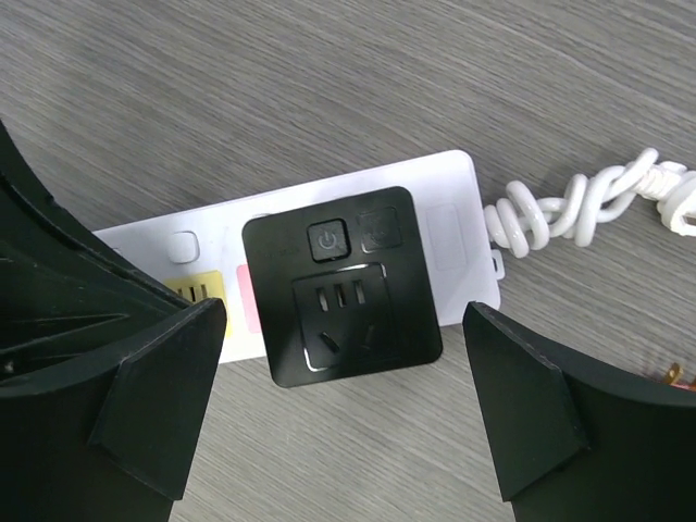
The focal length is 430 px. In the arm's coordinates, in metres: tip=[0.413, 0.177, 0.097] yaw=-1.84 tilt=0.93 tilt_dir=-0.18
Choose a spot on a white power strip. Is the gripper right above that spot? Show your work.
White power strip: pixel (435, 185)
Where the gripper would land: (341, 311)
Error right in the picture ≈ 0.036 m
Error up in the picture ≈ 0.054 m
Picture right, in the arm's axes = (cos(yaw), sin(yaw)) = (cos(-1.84), sin(-1.84)) = (-0.266, -0.964)
Picture up, in the arm's axes = (-sin(yaw), cos(yaw)) = (0.964, -0.266)
Move = error right × picture right + error up × picture up = 0.036 × (-0.266, -0.964) + 0.054 × (0.964, -0.266) = (0.042, -0.049) m
Target = tip + move = (0.413, 0.177) + (0.042, -0.049) = (0.455, 0.128) m
Distance to move = √(0.042² + (-0.049)²) = 0.065 m
Lined up (within 0.02 m)? 0.065 ≥ 0.02, so no
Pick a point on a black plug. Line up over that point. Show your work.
Black plug: pixel (339, 285)
Where the gripper would land: (341, 311)
Error right in the picture ≈ 0.000 m
Error up in the picture ≈ 0.009 m
Picture right, in the arm's axes = (cos(yaw), sin(yaw)) = (cos(-1.84), sin(-1.84)) = (-0.266, -0.964)
Picture up, in the arm's axes = (-sin(yaw), cos(yaw)) = (0.964, -0.266)
Move = error right × picture right + error up × picture up = 0.000 × (-0.266, -0.964) + 0.009 × (0.964, -0.266) = (0.009, -0.002) m
Target = tip + move = (0.413, 0.177) + (0.009, -0.002) = (0.422, 0.175) m
Distance to move = √(0.009² + (-0.002)²) = 0.009 m
Lined up before the move (within 0.02 m)? 0.009 < 0.02, so yes
